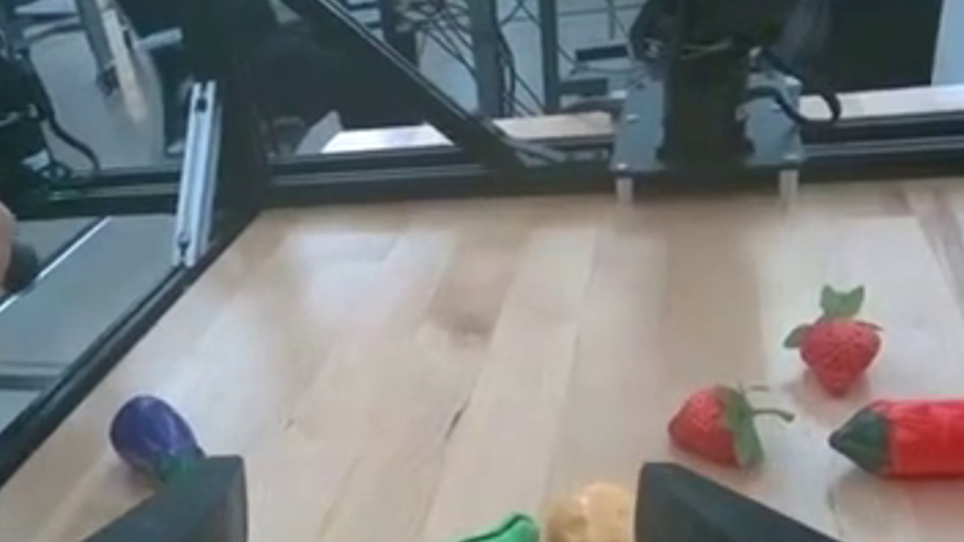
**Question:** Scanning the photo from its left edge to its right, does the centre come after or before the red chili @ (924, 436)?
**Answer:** before

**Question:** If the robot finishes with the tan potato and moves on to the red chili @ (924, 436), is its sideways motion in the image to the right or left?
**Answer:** right

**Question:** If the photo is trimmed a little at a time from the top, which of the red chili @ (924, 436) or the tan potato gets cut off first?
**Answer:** the red chili

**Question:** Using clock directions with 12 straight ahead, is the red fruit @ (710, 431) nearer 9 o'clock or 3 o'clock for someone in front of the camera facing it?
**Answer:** 9 o'clock

